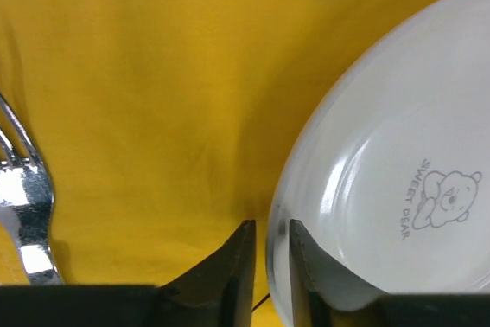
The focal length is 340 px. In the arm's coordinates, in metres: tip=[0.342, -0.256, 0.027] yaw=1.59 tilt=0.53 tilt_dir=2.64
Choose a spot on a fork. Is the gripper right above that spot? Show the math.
Fork: pixel (19, 182)
Going straight down, the gripper lands at: (270, 228)
Gap right in the picture ≈ -0.093 m
Gap up in the picture ≈ 0.031 m
Picture right, in the arm's axes = (cos(yaw), sin(yaw)) = (cos(1.59), sin(1.59)) = (-0.019, 1.000)
Picture up, in the arm's axes = (-sin(yaw), cos(yaw)) = (-1.000, -0.019)
Move = gap right · picture right + gap up · picture up = -0.093 · (-0.019, 1.000) + 0.031 · (-1.000, -0.019) = (-0.029, -0.094) m
Target = tip + move = (0.342, -0.256) + (-0.029, -0.094) = (0.313, -0.350) m
Length of the move = √((-0.029)² + (-0.094)²) = 0.098 m
Lined up (within 0.02 m)? 0.098 ≥ 0.02, so no
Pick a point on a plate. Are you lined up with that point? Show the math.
Plate: pixel (411, 176)
Going straight down, the gripper lands at: (270, 228)
Gap right in the picture ≈ 0.070 m
Gap up in the picture ≈ 0.017 m
Picture right, in the arm's axes = (cos(yaw), sin(yaw)) = (cos(1.59), sin(1.59)) = (-0.019, 1.000)
Picture up, in the arm's axes = (-sin(yaw), cos(yaw)) = (-1.000, -0.019)
Move = gap right · picture right + gap up · picture up = 0.070 · (-0.019, 1.000) + 0.017 · (-1.000, -0.019) = (-0.018, 0.070) m
Target = tip + move = (0.342, -0.256) + (-0.018, 0.070) = (0.324, -0.186) m
Length of the move = √((-0.018)² + 0.070²) = 0.072 m
Lined up (within 0.02 m)? 0.072 ≥ 0.02, so no
